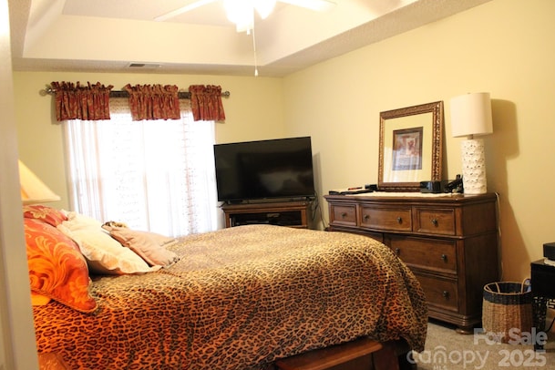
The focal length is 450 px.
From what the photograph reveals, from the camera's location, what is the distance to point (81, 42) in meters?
4.24

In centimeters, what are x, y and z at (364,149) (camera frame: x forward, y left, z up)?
(464, -89, 36)

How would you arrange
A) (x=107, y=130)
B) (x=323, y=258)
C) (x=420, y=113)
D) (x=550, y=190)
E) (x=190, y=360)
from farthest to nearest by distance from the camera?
(x=107, y=130) > (x=420, y=113) > (x=550, y=190) > (x=323, y=258) > (x=190, y=360)

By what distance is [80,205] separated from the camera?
15.4ft

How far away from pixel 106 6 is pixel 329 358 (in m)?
3.57

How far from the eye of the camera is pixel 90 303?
1.64 metres

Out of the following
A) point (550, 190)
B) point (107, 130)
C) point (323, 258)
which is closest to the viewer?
point (323, 258)

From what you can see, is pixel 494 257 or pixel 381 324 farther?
pixel 494 257

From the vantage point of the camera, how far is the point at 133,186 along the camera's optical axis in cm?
494

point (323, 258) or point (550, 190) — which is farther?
point (550, 190)

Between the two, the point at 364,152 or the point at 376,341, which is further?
the point at 364,152

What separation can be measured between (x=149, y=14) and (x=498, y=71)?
3116mm

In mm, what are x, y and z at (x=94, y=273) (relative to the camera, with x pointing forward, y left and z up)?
(2062, 834, -405)

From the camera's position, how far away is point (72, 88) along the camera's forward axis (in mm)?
4604

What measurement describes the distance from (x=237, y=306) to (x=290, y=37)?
3.44 meters

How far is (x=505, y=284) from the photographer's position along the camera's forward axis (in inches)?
125

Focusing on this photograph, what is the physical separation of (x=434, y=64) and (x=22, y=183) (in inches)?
137

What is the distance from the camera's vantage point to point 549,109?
9.93 ft

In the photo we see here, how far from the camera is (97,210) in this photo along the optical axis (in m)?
4.74

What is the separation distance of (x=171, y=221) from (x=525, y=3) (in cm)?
391

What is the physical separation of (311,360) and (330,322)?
0.67 feet

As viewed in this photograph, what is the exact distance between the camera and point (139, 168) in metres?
4.98

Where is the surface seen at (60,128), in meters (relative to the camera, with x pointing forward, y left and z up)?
(4.63, 2.22, 0.57)
